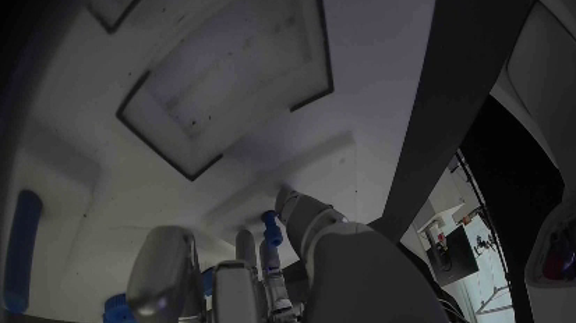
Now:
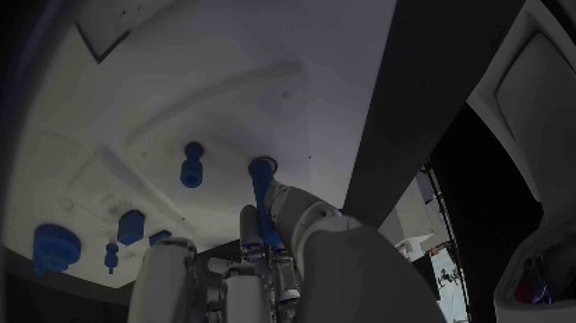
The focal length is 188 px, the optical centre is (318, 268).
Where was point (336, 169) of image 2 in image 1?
[377, 192]
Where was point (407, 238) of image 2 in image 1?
[439, 213]
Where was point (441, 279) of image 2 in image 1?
[477, 247]
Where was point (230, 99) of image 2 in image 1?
[298, 174]
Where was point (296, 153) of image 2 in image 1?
[347, 194]
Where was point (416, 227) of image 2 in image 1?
[446, 200]
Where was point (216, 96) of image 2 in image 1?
[287, 175]
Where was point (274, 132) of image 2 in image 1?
[331, 186]
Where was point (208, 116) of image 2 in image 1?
[280, 189]
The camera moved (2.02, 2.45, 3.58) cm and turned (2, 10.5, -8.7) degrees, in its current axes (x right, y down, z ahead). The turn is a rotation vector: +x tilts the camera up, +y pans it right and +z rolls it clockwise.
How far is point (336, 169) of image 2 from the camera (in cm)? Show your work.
Same point in image 1: (377, 192)
Lens distortion: too large to triangulate
Depth ≈ 17.3 cm
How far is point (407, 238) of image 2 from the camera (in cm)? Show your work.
Same point in image 1: (439, 213)
Lens distortion: too large to triangulate
Depth ≈ 152.8 cm
